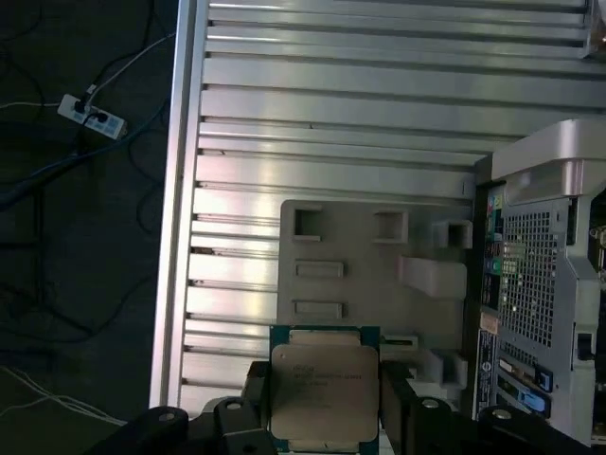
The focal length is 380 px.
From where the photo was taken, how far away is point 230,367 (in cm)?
44.8

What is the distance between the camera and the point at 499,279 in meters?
0.386

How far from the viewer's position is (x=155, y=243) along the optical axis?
127.7 cm

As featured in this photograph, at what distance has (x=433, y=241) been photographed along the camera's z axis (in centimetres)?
42.9

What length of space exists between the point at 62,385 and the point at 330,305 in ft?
4.257

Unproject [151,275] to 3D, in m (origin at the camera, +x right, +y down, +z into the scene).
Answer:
(-0.510, 0.144, 1.276)

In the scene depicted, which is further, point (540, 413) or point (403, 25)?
point (403, 25)

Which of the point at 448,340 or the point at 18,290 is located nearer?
the point at 448,340

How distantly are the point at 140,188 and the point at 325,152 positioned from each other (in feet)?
3.329

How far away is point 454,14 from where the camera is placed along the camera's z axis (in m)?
0.445

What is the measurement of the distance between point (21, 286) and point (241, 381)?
1226 millimetres

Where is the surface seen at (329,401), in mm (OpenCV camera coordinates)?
(11, 66, 146)

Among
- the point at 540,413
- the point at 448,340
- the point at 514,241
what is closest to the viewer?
the point at 540,413

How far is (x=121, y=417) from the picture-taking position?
4.198 feet

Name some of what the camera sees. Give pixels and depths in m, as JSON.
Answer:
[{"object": "grey holder tray", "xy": [369, 274], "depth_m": 0.436}, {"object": "cpu", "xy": [326, 388], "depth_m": 0.146}, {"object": "power strip", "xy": [90, 117], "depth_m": 1.267}]

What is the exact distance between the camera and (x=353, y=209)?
438 mm

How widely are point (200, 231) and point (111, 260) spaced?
987 millimetres

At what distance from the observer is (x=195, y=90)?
0.452 meters
